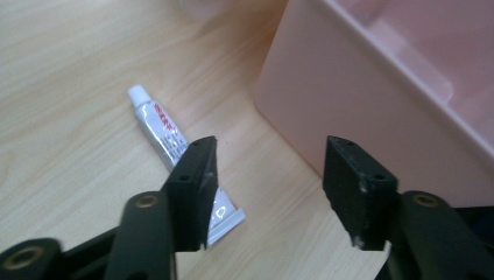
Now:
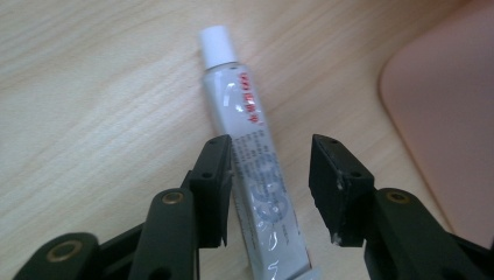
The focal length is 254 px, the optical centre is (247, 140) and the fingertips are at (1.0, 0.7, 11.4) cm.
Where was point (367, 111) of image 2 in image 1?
[252, 117]
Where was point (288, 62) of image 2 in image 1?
[194, 99]
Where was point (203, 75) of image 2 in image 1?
[134, 112]
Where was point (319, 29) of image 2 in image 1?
[212, 79]
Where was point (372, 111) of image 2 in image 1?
[255, 117]
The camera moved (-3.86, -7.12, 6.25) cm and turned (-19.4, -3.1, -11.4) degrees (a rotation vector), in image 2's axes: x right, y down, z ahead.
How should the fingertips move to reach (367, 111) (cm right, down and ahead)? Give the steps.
Match in image 1: (252, 117)
Lens distortion: small
With the camera's turn undone = (252, 117) rotated by (19.4, 3.1, 11.4) degrees = (281, 27)
Shift in x = 281 - 367 = -86 px
Pixels from centre = 281 - 247 = 34 px
Depth = (focal length * move right - pixels from centre * move ahead) / shift = (254 * (-3.86) - 34 * 6.25) / (-86) = (-980.44 - 212.5) / (-86) = -1192.94 / (-86) = 13.9 cm
Right of the camera = (x - centre x) * depth / focal length = (367 - 247) * 13.9 / 254 = 6.6 cm
Down from the camera = (y - centre y) * depth / focal length = (111 - 140) * 13.9 / 254 = -1.6 cm
From the fingertips = (right, down, depth) - fingertips = (6.6, -1.6, 13.9) - (1.0, 0.7, 11.4) = (5.6, -2.3, 2.5) cm
Would closing now pinch that exact spot? no
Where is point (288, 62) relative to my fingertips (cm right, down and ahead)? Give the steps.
Match in image 1: (194, 99)
Lens distortion: small
With the camera's turn undone = (194, 99) rotated by (19.4, 3.1, 11.4) degrees = (222, -7)
Shift in y = -7 - 62 = -69 px
Pixels from centre = -7 - 140 = -147 px
Depth = (focal length * move down - pixels from centre * move ahead) / shift = (254 * (-7.12) - (-147) * 6.25) / (-69) = (-1808.48 - (-918.75)) / (-69) = -889.73 / (-69) = 12.9 cm
Right of the camera = (x - centre x) * depth / focal length = (288 - 247) * 12.9 / 254 = 2.1 cm
Down from the camera = (y - centre y) * depth / focal length = (62 - 140) * 12.9 / 254 = -4.0 cm
From the fingertips = (right, down, depth) - fingertips = (2.1, -4.0, 12.9) - (1.0, 0.7, 11.4) = (1.1, -4.7, 1.5) cm
Would closing now pinch that exact spot? no
